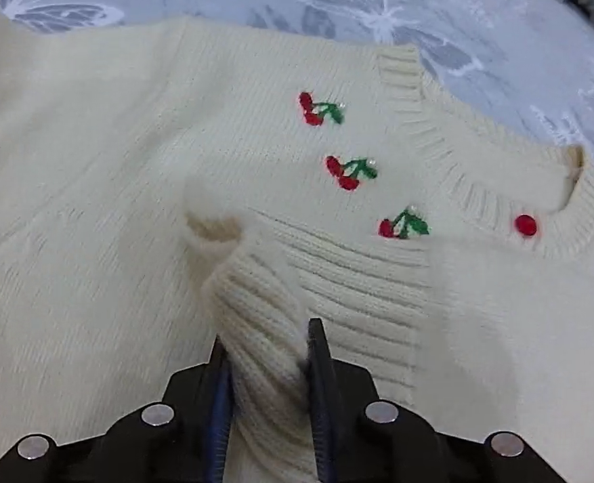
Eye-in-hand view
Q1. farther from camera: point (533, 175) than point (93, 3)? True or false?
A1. true

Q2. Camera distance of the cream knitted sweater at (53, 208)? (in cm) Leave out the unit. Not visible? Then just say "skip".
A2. 11.7

